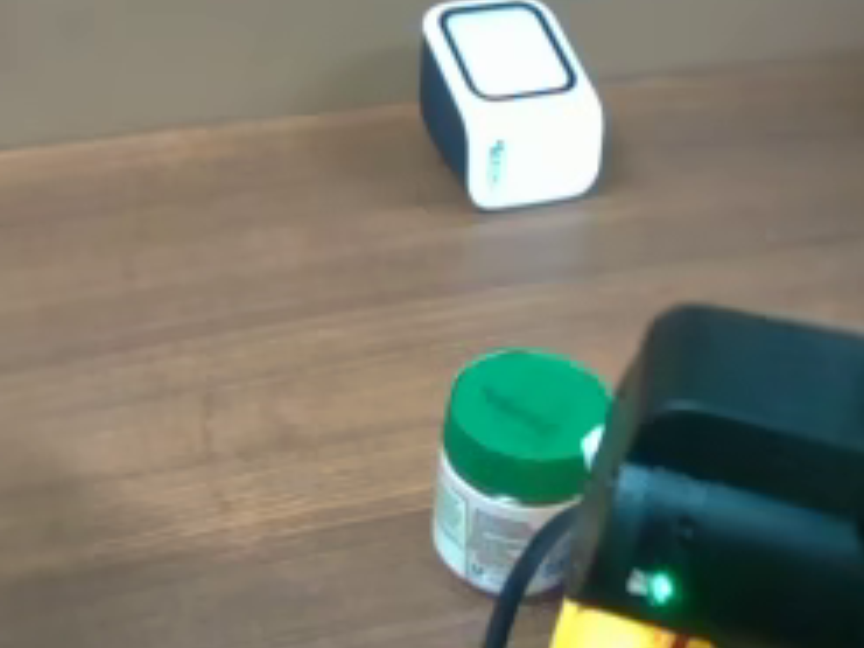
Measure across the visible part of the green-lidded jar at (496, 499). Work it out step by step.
True span ≈ 9.8 cm
Edges: (469, 581), (545, 355)
Span in pixels = √((545 - 469)² + (581 - 355)²) = 238 px
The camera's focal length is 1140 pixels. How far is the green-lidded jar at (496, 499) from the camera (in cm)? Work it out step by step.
Depth = focal length × true span / span in pixels = 1140 × 9.8 / 238 = 46.9 cm
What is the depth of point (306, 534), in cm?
50.7
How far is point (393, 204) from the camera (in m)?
0.712
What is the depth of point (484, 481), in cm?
44.1
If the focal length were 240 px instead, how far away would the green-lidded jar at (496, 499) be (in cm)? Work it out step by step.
Depth = focal length × true span / span in pixels = 240 × 9.8 / 238 = 9.9 cm
